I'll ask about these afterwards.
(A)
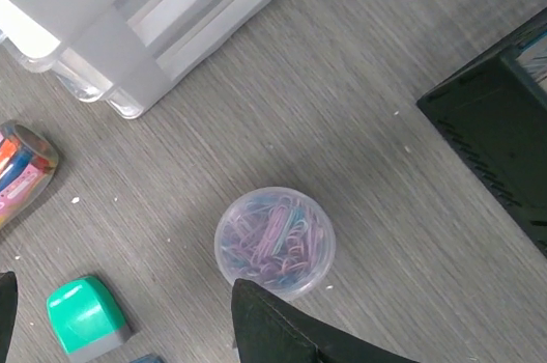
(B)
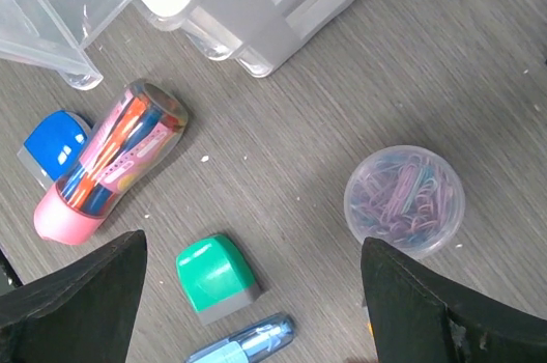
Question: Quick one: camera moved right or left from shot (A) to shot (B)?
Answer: Left.

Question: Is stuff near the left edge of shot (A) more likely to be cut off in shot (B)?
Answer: No.

